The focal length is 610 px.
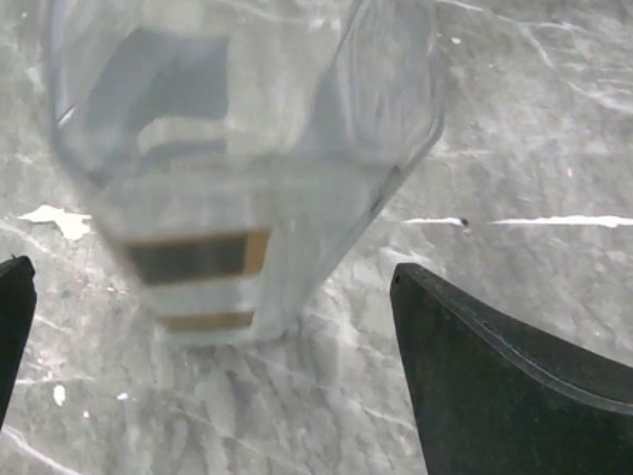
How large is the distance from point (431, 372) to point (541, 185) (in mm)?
206

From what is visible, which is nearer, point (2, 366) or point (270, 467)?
point (2, 366)

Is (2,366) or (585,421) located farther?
(2,366)

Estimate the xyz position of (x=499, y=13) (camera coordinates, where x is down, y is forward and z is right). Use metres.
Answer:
(-0.120, 0.336, 0.096)

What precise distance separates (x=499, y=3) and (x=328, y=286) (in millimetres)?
182

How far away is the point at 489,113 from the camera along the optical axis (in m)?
0.317

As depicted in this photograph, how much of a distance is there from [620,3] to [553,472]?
0.329 meters

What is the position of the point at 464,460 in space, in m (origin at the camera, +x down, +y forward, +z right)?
(0.037, 0.109, 0.024)

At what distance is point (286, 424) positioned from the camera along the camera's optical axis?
0.267 meters

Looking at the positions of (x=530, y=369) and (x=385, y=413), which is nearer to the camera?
(x=530, y=369)

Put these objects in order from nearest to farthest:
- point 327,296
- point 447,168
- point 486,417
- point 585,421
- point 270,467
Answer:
point 585,421 < point 486,417 < point 270,467 < point 327,296 < point 447,168

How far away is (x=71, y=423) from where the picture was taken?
262mm

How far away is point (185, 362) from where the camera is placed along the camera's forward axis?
272 mm

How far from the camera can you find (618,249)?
11.71 inches

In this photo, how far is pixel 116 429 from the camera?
10.33 inches

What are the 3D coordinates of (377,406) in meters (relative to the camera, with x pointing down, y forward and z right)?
(0.071, 0.271, 0.025)

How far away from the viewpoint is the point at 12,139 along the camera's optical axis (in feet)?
0.994

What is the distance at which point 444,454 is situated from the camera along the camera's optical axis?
0.389ft

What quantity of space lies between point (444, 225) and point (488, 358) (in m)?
0.205

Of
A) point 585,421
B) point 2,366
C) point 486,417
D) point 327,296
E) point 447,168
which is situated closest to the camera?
point 585,421

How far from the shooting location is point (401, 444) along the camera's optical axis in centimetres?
26.7

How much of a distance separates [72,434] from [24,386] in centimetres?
3.2

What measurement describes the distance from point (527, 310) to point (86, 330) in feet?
0.652
